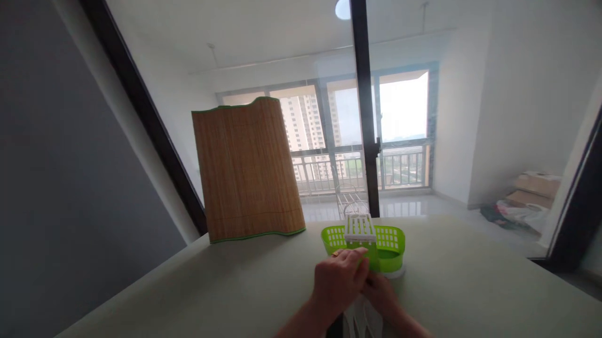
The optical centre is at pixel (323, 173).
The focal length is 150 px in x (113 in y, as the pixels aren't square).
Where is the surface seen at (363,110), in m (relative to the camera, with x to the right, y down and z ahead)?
(0.190, -0.400, 0.705)

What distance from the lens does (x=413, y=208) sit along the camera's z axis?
10.282 feet

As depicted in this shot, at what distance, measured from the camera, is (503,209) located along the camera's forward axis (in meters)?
1.777

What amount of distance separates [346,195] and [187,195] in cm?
137.5

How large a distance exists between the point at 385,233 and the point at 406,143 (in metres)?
0.630

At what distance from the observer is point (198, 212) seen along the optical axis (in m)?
1.016

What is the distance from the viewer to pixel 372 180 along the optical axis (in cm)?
82.2

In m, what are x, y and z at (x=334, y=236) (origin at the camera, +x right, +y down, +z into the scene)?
(0.037, 0.291, 0.512)

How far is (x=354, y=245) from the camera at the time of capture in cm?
34.8

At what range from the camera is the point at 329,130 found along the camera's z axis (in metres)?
1.960

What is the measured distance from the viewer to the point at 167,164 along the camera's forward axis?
889mm

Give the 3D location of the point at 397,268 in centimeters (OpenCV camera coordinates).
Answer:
(20.0, 34.0, 40.1)

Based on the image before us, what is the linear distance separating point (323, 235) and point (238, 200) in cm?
46.3

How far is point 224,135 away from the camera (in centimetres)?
70.3

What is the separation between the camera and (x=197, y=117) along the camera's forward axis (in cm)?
71.3

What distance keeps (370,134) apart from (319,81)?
2045 millimetres
